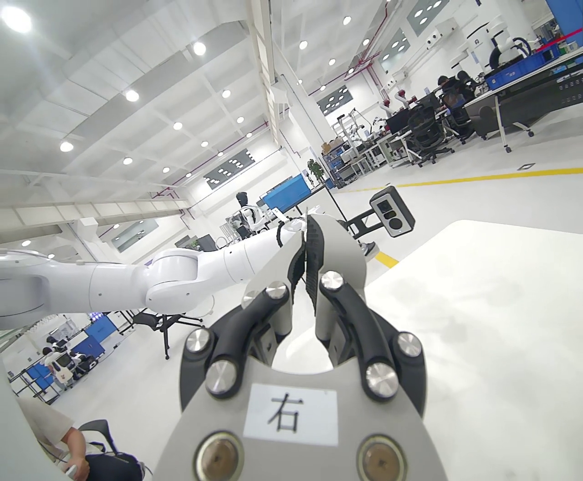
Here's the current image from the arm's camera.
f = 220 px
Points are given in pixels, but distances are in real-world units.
distance the spot at pixel x=103, y=408 and the spot at pixel x=278, y=158
Use a full sentence.
Answer:
The actual distance between the spot at pixel x=103, y=408 and the spot at pixel x=278, y=158 is close to 6.33 metres.
distance the spot at pixel x=435, y=342 and the spot at pixel x=516, y=121
Use a full sentence.
Answer:
The actual distance between the spot at pixel x=435, y=342 and the spot at pixel x=516, y=121 is close to 3.09 metres.
distance the spot at pixel x=483, y=11 and the spot at pixel x=102, y=11
Use a full sentence.
Answer:
The actual distance between the spot at pixel x=483, y=11 and the spot at pixel x=102, y=11 is close to 6.13 metres.
what depth is the spot at pixel x=483, y=11 at
Use a full sentence.
Answer:
From the lens, the spot at pixel x=483, y=11 is about 3.59 metres away.
